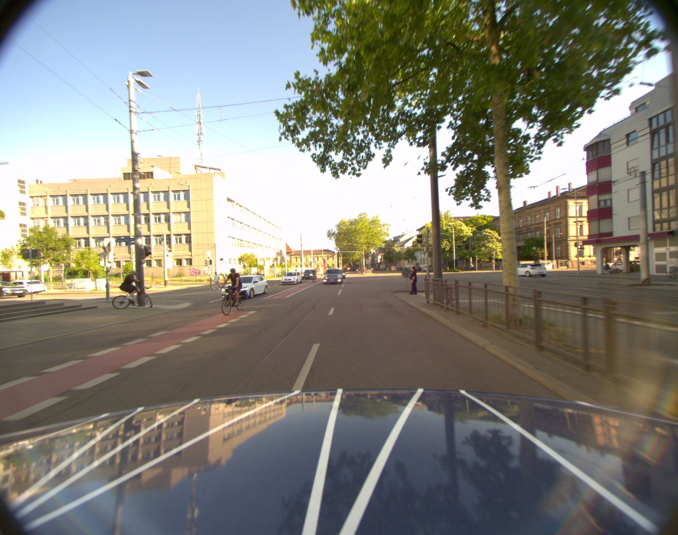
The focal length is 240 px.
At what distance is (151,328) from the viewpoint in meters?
8.05

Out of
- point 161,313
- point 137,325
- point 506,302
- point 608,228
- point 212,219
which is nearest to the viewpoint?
point 506,302

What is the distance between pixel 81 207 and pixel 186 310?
63.7 m

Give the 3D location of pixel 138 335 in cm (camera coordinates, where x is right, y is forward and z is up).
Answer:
(-606, 713, -195)

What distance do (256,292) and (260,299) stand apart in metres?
0.86

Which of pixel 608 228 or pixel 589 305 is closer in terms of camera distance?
pixel 589 305

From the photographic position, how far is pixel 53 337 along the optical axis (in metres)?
7.21

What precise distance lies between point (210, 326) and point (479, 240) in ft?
200

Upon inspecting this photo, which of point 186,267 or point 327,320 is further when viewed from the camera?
point 186,267

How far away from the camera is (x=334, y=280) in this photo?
2326 cm

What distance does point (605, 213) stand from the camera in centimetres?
2545

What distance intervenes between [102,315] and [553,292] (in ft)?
78.1

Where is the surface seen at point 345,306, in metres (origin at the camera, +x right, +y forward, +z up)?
(0.24, 11.69, -1.77)

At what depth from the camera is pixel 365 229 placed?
67090 mm

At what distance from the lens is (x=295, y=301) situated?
1246cm

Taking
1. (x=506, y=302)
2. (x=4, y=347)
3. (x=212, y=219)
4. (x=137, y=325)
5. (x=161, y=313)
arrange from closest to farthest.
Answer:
1. (x=506, y=302)
2. (x=4, y=347)
3. (x=137, y=325)
4. (x=161, y=313)
5. (x=212, y=219)

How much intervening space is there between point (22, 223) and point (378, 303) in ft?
260

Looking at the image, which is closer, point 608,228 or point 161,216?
point 608,228

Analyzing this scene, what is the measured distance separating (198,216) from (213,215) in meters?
3.90

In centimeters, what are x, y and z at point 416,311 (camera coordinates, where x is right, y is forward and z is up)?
(303, 946, -165)

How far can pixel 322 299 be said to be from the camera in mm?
12744

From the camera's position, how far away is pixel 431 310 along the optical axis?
8.65 metres

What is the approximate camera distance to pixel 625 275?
2703 centimetres
